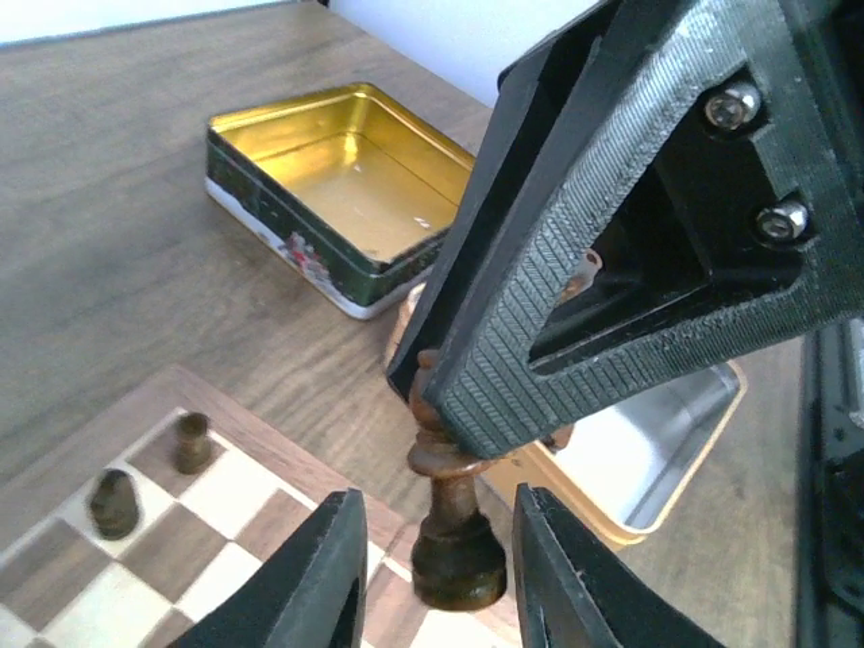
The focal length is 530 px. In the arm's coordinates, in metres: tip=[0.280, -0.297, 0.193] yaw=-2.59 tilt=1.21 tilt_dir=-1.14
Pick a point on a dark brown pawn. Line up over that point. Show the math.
Dark brown pawn: pixel (115, 513)
Where the gripper would land: (440, 521)
Error right in the picture ≈ -0.085 m
Error up in the picture ≈ 0.043 m
Picture right, in the arm's axes = (cos(yaw), sin(yaw)) = (cos(-2.59), sin(-2.59)) = (-0.852, -0.524)
Picture up, in the arm's axes = (-sin(yaw), cos(yaw)) = (0.524, -0.852)
Move = error right · picture right + error up · picture up = -0.085 · (-0.852, -0.524) + 0.043 · (0.524, -0.852) = (0.095, 0.008) m
Target = tip + move = (0.280, -0.297) + (0.095, 0.008) = (0.375, -0.289) m
Distance to move = √(0.095² + 0.008²) = 0.095 m
Lined up before the move (within 0.02 m)? 0.095 ≥ 0.02, so no
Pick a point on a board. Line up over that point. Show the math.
Board: pixel (76, 587)
Where the gripper would land: (440, 521)
Error right in the picture ≈ -0.094 m
Error up in the picture ≈ 0.024 m, after correcting for the viewing angle (in raw pixels, the point is below the landing spot)
Picture right, in the arm's axes = (cos(yaw), sin(yaw)) = (cos(-2.59), sin(-2.59)) = (-0.852, -0.524)
Picture up, in the arm's axes = (-sin(yaw), cos(yaw)) = (0.524, -0.852)
Move = error right · picture right + error up · picture up = -0.094 · (-0.852, -0.524) + 0.024 · (0.524, -0.852) = (0.093, 0.029) m
Target = tip + move = (0.280, -0.297) + (0.093, 0.029) = (0.373, -0.268) m
Distance to move = √(0.093² + 0.029²) = 0.097 m
Lined up before the move (within 0.02 m)? 0.097 ≥ 0.02, so no
